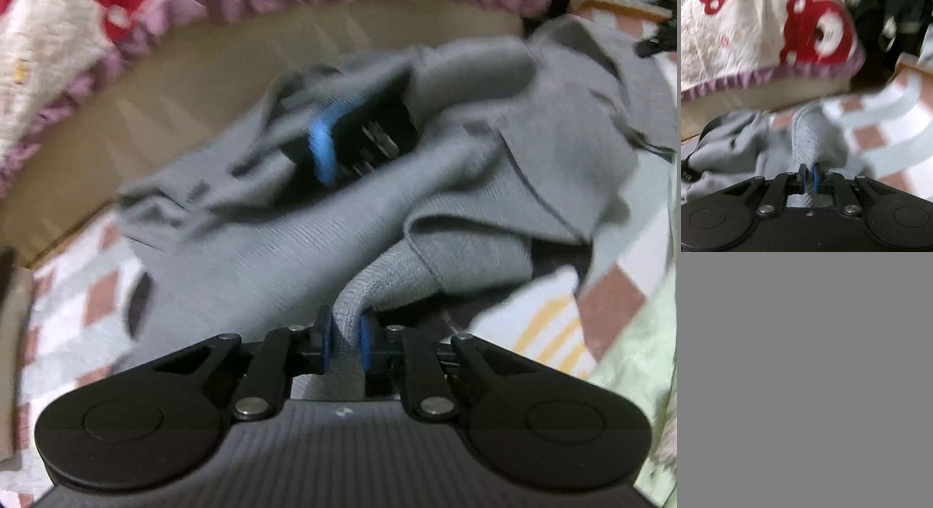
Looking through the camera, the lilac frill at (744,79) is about 38.9 cm away.
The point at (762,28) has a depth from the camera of 31.3 cm.
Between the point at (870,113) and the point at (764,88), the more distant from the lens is the point at (764,88).
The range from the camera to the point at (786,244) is 3.5 cm.
